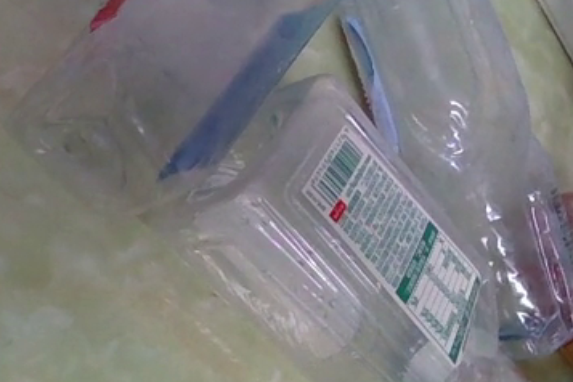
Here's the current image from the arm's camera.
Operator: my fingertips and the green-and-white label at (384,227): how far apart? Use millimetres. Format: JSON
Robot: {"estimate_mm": 81}
